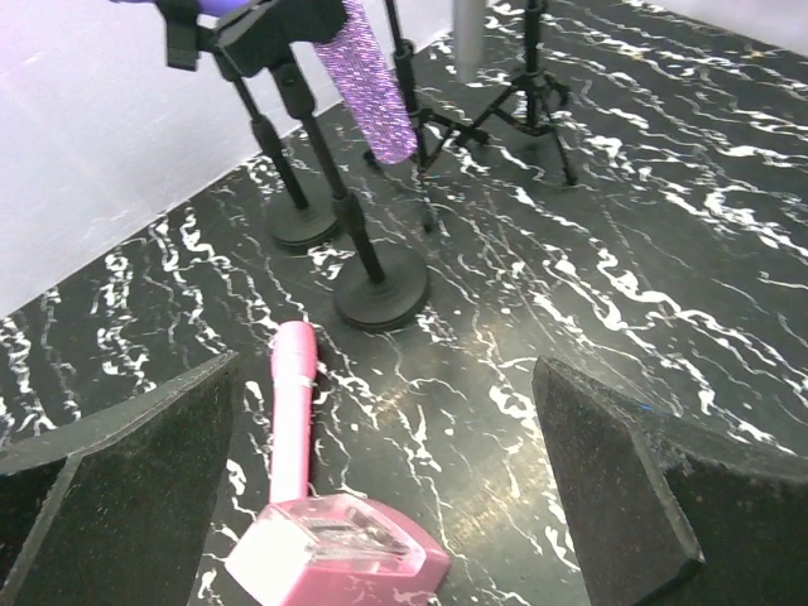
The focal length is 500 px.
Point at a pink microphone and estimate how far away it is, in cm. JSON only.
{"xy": [293, 404], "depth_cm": 46.1}
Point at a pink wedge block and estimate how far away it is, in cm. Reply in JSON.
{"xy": [335, 556], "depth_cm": 25.7}
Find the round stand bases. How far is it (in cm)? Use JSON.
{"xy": [379, 293], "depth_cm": 52.5}
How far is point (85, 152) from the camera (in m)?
0.602
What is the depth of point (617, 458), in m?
0.096
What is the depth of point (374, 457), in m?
0.452
